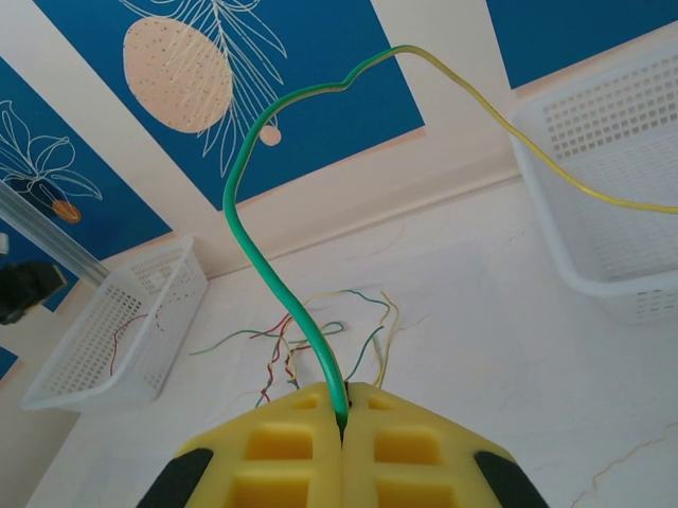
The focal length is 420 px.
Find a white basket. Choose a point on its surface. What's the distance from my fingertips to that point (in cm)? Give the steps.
Where the fingertips would meet: pixel (342, 402), depth ≈ 9.4 cm
White basket: pixel (175, 295), depth ≈ 75.8 cm
Forward = object depth - fingertip depth = 75.8 - 9.4 = 66.4 cm
Right of the fingertips ≈ -29.6 cm
Down from the fingertips ≈ 4.3 cm
Distance = sqrt(forward^2 + right^2 + down^2) = sqrt(66.4^2 + (-29.6)^2 + 4.3^2) = 72.8 cm
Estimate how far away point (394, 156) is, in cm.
66.2
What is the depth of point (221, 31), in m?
0.56
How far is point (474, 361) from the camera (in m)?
0.46
